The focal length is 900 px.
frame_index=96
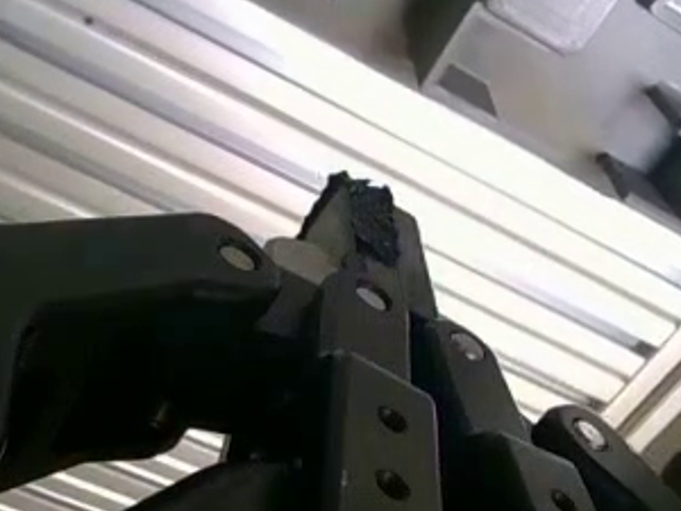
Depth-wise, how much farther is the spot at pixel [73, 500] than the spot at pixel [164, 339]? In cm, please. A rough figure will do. The spot at pixel [73, 500] is farther by 38 cm.
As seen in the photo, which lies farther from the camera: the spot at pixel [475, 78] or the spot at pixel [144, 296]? That would be the spot at pixel [475, 78].
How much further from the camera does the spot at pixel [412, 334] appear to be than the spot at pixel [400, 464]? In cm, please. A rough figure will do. Estimated 4 cm.
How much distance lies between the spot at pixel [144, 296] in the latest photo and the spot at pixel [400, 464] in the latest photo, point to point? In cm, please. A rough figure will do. I'd say 3 cm.
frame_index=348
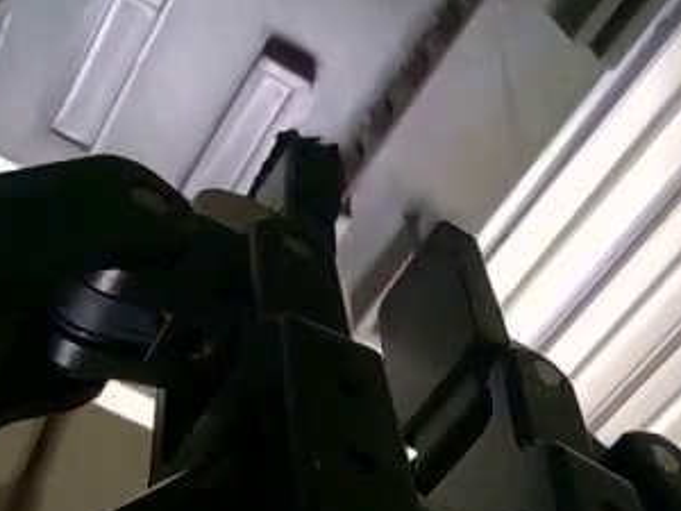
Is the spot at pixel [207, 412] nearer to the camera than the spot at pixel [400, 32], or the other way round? The spot at pixel [207, 412] is closest.
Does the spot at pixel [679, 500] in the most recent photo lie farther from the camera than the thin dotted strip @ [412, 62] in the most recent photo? No.
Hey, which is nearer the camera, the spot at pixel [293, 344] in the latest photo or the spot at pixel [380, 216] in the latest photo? The closer one is the spot at pixel [293, 344] in the latest photo.
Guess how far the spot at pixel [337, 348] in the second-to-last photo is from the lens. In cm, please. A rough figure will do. Roughly 10 cm from the viewpoint.
